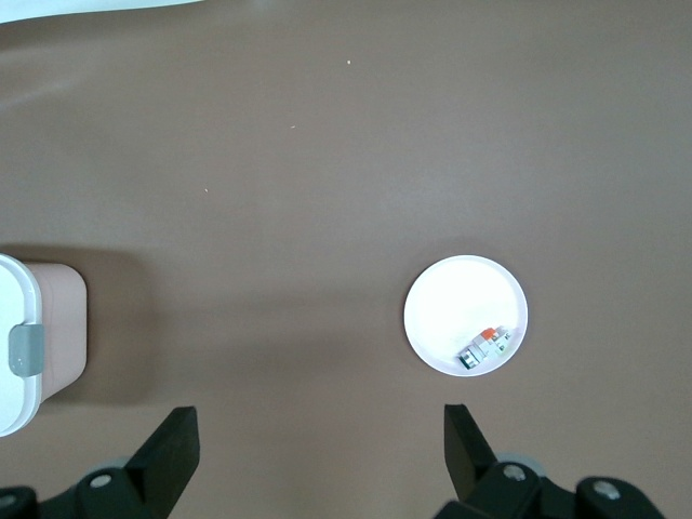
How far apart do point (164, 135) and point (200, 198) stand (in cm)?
11.3

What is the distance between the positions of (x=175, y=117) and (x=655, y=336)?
814 millimetres

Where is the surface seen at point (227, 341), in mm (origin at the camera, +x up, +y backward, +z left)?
(-128, -666, 193)

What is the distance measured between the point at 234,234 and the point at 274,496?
431 millimetres

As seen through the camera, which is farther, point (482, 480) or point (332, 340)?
point (332, 340)

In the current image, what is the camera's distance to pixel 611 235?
62.7 cm

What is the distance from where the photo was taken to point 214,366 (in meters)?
0.67

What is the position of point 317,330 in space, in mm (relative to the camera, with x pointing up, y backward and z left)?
(-108, -658, 49)

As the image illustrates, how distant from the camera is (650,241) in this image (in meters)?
0.62

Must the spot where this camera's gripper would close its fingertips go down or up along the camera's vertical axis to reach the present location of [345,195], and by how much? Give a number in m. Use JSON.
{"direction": "up", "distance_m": 0.161}

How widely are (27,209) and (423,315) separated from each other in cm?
65.7

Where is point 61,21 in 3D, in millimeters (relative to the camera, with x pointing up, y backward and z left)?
(378, -653, 452)

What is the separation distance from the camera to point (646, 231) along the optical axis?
24.56 inches

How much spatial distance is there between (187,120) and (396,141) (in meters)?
0.33

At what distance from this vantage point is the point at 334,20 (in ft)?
2.07

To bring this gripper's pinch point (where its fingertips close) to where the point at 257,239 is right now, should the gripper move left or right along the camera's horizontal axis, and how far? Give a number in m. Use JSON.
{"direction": "left", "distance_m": 0.131}

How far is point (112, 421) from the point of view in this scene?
0.68 meters

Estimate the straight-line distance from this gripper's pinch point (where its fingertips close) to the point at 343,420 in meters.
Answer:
0.54

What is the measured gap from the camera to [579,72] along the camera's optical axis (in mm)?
616

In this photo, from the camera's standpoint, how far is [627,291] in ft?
2.07

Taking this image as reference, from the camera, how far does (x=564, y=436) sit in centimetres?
64.7

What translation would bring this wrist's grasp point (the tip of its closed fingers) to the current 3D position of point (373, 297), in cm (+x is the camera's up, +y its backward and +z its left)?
(0.3, -48.7, -5.0)

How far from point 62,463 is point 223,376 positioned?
12.46 inches

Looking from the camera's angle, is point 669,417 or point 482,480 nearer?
point 482,480
